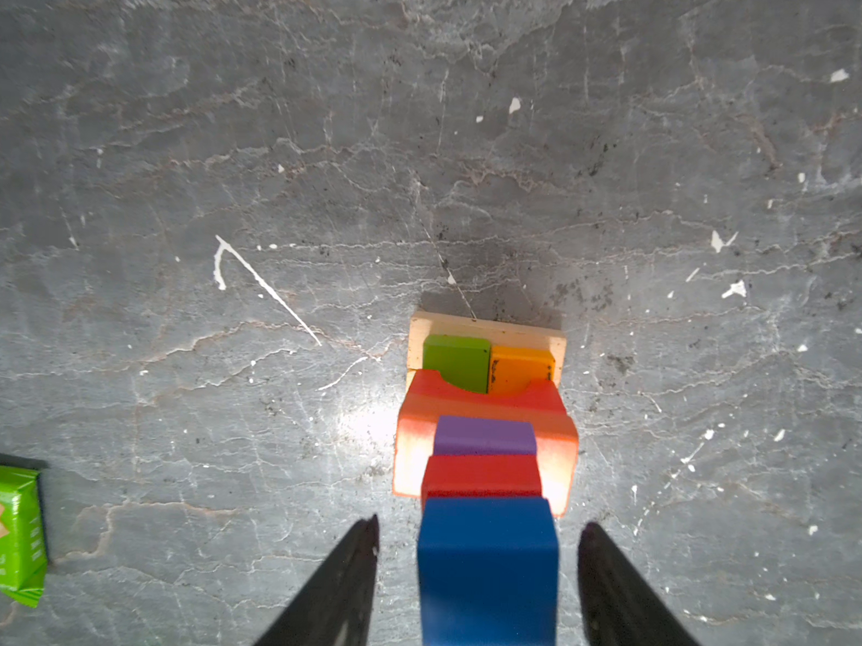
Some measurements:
Input: I want to know how far the topmost blue cube at (487, 568) is from the camera.
A. 7.6 cm
B. 4.2 cm
C. 2.3 cm
Output: A
Input: By how much, and which way, is the topmost blue cube at (487, 568) off to the side of the gripper, in centimeters?
Output: right by 0.3 cm
